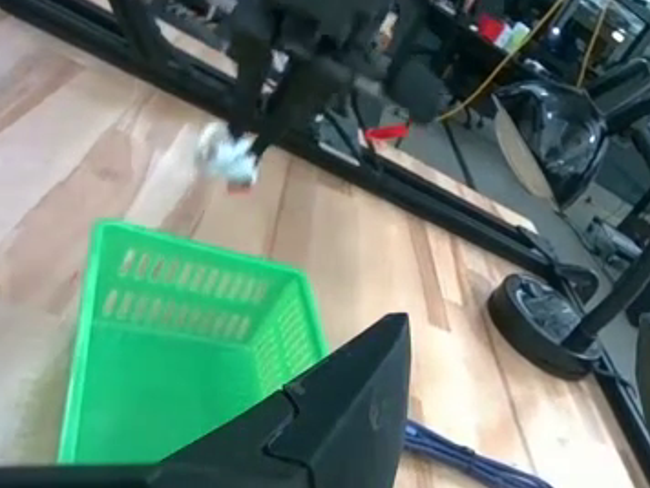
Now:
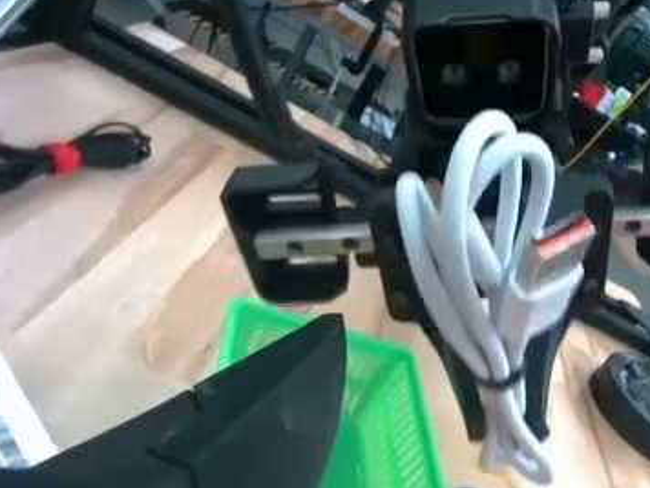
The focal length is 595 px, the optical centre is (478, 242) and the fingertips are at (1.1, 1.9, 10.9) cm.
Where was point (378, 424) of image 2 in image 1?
[269, 344]
